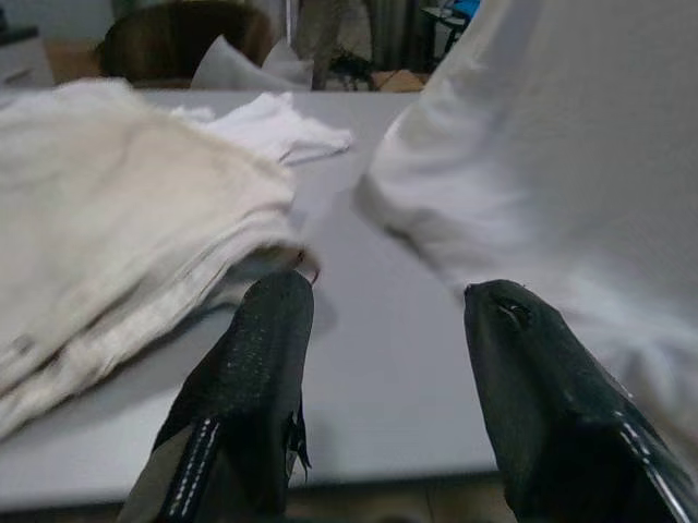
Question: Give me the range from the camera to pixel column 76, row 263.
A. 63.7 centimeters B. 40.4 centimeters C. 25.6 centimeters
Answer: C

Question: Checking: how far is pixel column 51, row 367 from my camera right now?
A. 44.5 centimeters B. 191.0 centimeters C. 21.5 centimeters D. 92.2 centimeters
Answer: C

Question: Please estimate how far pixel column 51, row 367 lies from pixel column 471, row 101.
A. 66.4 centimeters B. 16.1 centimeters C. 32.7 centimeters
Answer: C

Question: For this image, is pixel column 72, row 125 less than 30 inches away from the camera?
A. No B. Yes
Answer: B

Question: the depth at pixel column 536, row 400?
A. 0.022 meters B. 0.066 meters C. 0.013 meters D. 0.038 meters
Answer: B

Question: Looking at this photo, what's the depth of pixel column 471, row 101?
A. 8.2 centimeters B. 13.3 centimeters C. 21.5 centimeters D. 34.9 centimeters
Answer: D

